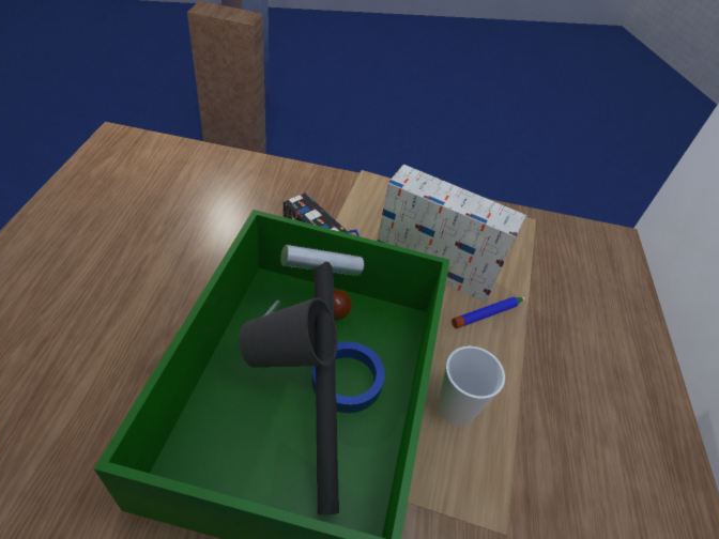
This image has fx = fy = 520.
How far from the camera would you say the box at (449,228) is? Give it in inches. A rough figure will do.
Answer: Around 31 inches
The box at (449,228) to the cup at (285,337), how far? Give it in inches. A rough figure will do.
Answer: Around 13 inches
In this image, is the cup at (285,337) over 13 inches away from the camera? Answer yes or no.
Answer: Yes
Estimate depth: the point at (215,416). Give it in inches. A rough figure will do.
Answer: Around 27 inches
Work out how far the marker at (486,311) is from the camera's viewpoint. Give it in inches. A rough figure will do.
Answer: Around 33 inches
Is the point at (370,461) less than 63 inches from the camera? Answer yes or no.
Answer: Yes
